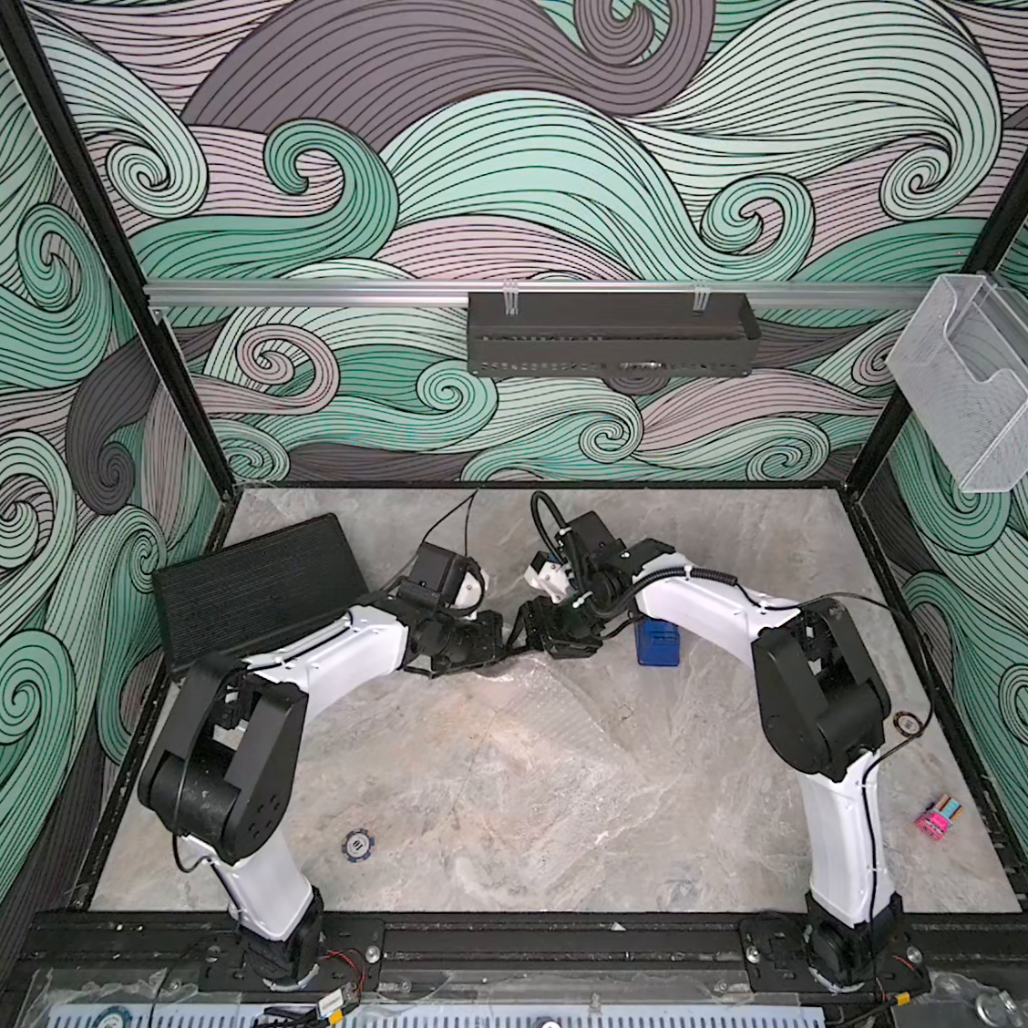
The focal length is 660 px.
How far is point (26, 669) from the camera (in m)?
0.774
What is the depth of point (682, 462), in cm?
124.6
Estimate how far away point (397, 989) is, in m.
0.734
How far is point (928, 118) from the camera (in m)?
0.807
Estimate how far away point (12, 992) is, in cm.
73.1
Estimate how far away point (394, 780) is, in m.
0.886
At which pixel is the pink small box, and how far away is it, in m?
(935, 821), 0.821 m
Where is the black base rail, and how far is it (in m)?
(200, 945), 0.749 m
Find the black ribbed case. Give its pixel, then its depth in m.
(212, 609), 0.996 m
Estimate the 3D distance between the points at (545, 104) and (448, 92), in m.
0.117
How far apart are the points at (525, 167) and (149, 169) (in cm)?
48.6
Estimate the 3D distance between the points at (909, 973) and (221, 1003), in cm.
75.7
